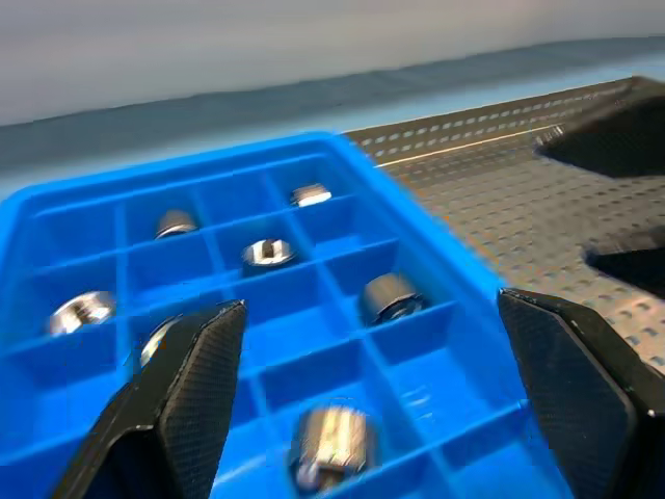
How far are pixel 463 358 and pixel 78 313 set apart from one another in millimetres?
195

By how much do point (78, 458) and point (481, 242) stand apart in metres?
0.281

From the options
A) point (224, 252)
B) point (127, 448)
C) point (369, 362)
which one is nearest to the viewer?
point (127, 448)

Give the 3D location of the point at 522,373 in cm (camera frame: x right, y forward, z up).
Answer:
(4.3, 9.1, -2.7)

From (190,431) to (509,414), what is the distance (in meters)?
0.131

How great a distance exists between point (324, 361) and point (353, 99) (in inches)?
16.66

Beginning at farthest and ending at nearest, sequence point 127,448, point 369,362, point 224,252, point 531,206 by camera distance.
point 531,206 > point 224,252 > point 369,362 > point 127,448

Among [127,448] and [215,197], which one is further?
[215,197]

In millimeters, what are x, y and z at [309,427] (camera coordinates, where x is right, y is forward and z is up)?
(-10, 167, -72)

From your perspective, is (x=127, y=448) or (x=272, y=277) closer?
(x=127, y=448)

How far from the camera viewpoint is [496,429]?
159 mm

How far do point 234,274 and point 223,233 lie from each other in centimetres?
2.8

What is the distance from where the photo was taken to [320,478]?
6.02 inches

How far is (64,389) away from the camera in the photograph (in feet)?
0.649

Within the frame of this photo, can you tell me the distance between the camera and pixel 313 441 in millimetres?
161

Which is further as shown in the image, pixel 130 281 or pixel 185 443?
pixel 130 281

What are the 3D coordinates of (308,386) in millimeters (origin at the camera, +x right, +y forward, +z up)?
(-12, 193, -63)

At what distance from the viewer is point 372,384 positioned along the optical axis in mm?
189

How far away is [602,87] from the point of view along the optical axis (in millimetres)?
483

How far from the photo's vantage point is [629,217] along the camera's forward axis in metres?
0.330

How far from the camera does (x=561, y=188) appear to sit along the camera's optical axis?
1.189ft

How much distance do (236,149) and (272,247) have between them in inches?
3.25

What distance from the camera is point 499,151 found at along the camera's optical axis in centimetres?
40.7
